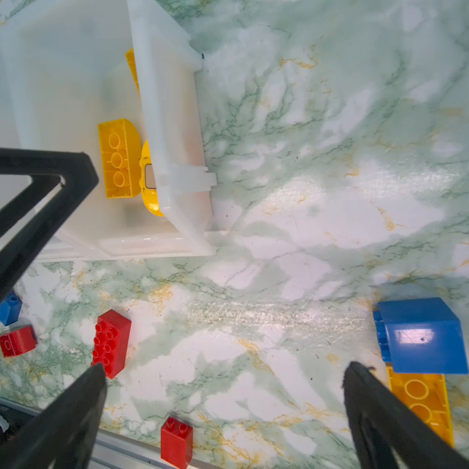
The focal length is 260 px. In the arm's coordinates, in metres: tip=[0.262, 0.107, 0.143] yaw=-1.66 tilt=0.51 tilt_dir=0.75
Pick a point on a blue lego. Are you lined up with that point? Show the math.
Blue lego: pixel (6, 315)
Going straight down, the gripper lands at: (283, 271)
Offset right in the picture ≈ -0.386 m
Offset up in the picture ≈ -0.101 m
Picture right, in the arm's axes = (cos(yaw), sin(yaw)) = (cos(-1.66), sin(-1.66)) = (-0.089, -0.996)
Picture up, in the arm's axes = (-sin(yaw), cos(yaw)) = (0.996, -0.089)
Move = offset right × picture right + offset up × picture up = -0.386 × (-0.089, -0.996) + (-0.101) × (0.996, -0.089) = (-0.066, 0.393) m
Target = tip + move = (0.262, 0.107) + (-0.066, 0.393) = (0.196, 0.500) m
Length of the move = √((-0.066)² + 0.393²) = 0.399 m
Lined up (within 0.02 m)? 0.399 ≥ 0.02, so no
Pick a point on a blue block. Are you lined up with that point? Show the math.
Blue block: pixel (420, 336)
Going straight down, the gripper lands at: (283, 271)
Offset right in the picture ≈ 0.087 m
Offset up in the picture ≈ -0.020 m
Picture right, in the arm's axes = (cos(yaw), sin(yaw)) = (cos(-1.66), sin(-1.66)) = (-0.089, -0.996)
Picture up, in the arm's axes = (-sin(yaw), cos(yaw)) = (0.996, -0.089)
Move = offset right × picture right + offset up × picture up = 0.087 × (-0.089, -0.996) + (-0.020) × (0.996, -0.089) = (-0.028, -0.085) m
Target = tip + move = (0.262, 0.107) + (-0.028, -0.085) = (0.234, 0.022) m
Length of the move = √((-0.028)² + (-0.085)²) = 0.089 m
Lined up (within 0.02 m)? 0.089 ≥ 0.02, so no
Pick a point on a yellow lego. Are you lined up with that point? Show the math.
Yellow lego: pixel (118, 134)
Going straight down, the gripper lands at: (283, 271)
Offset right in the picture ≈ -0.143 m
Offset up in the picture ≈ 0.110 m
Picture right, in the arm's axes = (cos(yaw), sin(yaw)) = (cos(-1.66), sin(-1.66)) = (-0.089, -0.996)
Picture up, in the arm's axes = (-sin(yaw), cos(yaw)) = (0.996, -0.089)
Move = offset right × picture right + offset up × picture up = -0.143 × (-0.089, -0.996) + 0.110 × (0.996, -0.089) = (0.122, 0.133) m
Target = tip + move = (0.262, 0.107) + (0.122, 0.133) = (0.384, 0.240) m
Length of the move = √(0.122² + 0.133²) = 0.180 m
Lined up (within 0.02 m)? 0.180 ≥ 0.02, so no
